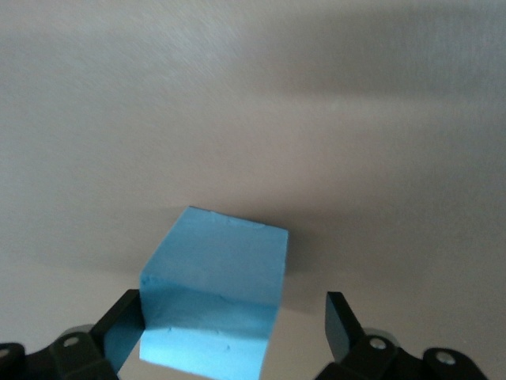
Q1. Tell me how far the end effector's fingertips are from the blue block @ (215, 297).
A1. The blue block @ (215, 297) is 1.8 in away.

